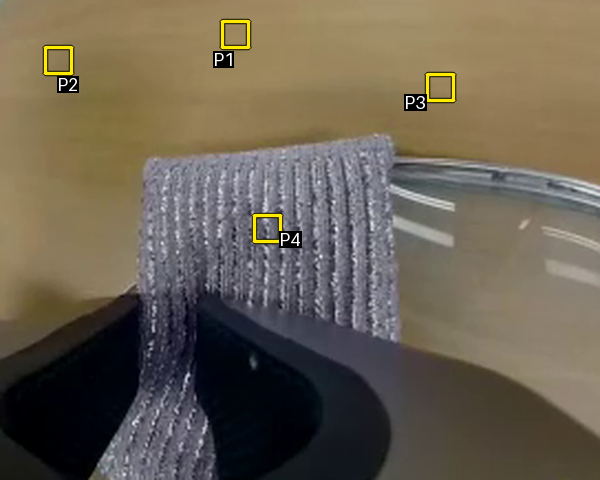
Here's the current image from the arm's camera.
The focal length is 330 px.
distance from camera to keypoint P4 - 5 inches
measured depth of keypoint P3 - 6 inches
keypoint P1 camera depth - 6 inches
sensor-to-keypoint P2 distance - 7 inches
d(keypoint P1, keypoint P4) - 5 inches
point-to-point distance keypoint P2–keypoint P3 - 10 inches
